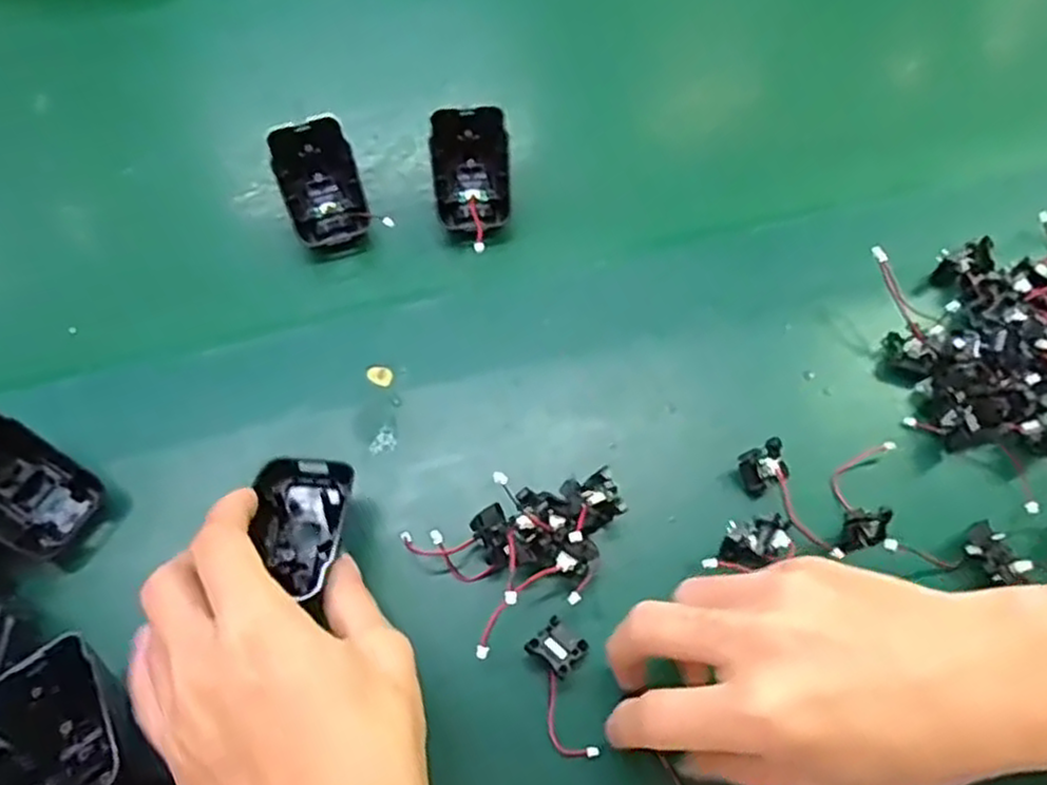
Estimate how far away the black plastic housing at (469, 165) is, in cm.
41.9
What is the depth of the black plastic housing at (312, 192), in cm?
41.4
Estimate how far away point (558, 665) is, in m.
0.306
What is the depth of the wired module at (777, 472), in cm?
34.5
